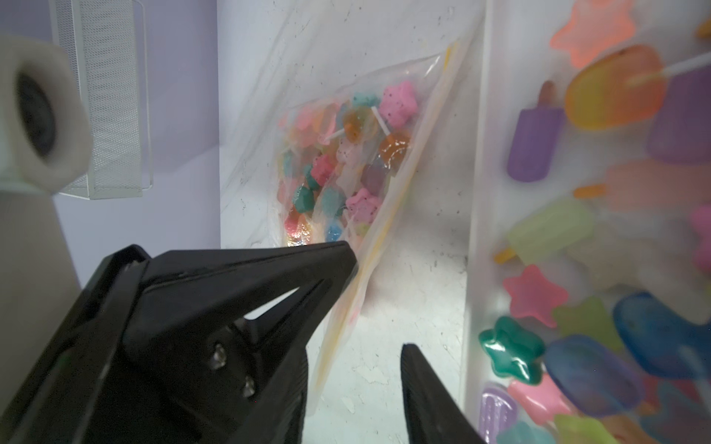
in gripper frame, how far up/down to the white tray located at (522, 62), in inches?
3.7 inches up.
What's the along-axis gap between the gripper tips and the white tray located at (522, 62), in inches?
2.2 inches.
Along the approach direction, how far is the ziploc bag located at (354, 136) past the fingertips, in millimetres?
118 millimetres.
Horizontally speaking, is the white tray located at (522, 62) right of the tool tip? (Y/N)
Y.
